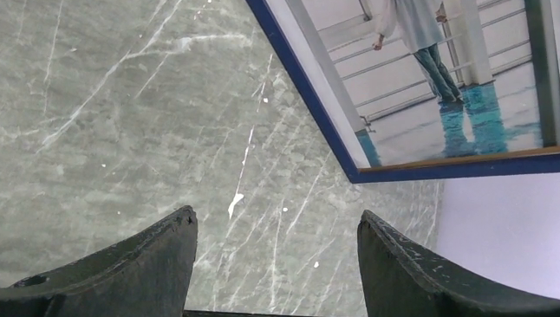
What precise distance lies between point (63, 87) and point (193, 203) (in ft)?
0.515

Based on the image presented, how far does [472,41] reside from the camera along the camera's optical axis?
1.221 ft

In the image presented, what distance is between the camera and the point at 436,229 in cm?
83.4

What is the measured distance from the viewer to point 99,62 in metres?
0.329

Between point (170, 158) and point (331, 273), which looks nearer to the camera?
point (170, 158)

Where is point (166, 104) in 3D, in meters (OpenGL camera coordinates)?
(-0.110, 0.053, -0.372)

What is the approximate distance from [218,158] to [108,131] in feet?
0.380

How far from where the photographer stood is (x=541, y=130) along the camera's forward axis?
39.8 centimetres

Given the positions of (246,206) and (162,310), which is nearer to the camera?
(162,310)

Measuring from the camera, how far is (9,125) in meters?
0.283

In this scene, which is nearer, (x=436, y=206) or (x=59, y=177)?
(x=59, y=177)

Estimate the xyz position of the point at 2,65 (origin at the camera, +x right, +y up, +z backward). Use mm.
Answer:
(-204, 68, -281)

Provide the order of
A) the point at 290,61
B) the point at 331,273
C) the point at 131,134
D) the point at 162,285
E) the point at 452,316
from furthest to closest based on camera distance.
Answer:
the point at 331,273 → the point at 290,61 → the point at 131,134 → the point at 162,285 → the point at 452,316

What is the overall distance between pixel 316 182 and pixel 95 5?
33.1 centimetres

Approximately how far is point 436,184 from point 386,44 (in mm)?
517

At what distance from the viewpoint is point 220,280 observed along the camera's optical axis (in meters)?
0.410

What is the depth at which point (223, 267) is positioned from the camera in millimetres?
413

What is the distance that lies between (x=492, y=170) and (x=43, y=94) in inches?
18.74

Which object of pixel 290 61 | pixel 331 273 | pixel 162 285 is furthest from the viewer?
pixel 331 273

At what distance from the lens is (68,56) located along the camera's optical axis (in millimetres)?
312

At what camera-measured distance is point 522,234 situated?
0.770 metres

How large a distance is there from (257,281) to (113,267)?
0.383 metres

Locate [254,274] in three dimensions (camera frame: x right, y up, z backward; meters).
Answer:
(-0.030, -0.140, -0.445)
